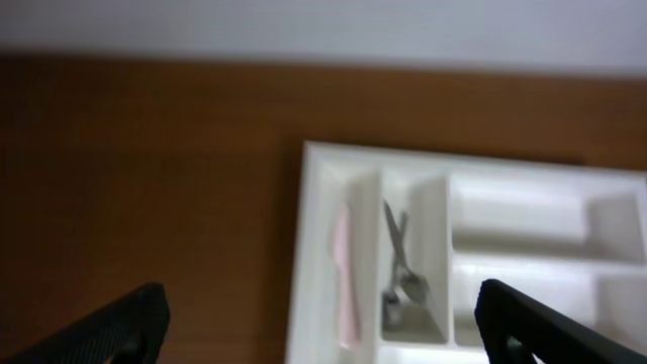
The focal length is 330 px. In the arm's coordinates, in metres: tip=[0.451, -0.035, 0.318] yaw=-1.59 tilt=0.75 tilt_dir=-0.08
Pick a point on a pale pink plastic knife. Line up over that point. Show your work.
Pale pink plastic knife: pixel (349, 335)
Going straight down, the gripper lands at: (309, 285)
Offset right in the picture ~ 0.049 m
Offset up in the picture ~ -0.058 m
Picture right, in the arm's axes = (cos(yaw), sin(yaw)) = (cos(-1.59), sin(-1.59)) = (-0.019, -1.000)
Picture up, in the arm's axes = (-sin(yaw), cos(yaw)) = (1.000, -0.019)
Move = offset right * picture right + offset up * picture up = 0.049 * (-0.019, -1.000) + (-0.058) * (1.000, -0.019) = (-0.059, -0.048) m
Goal = tip + move = (0.451, -0.035) + (-0.059, -0.048) = (0.392, -0.083) m
Length of the move = sqrt((-0.059)**2 + (-0.048)**2) = 0.076 m
Lined up before moving (within 0.02 m)? 0.076 >= 0.02, so no
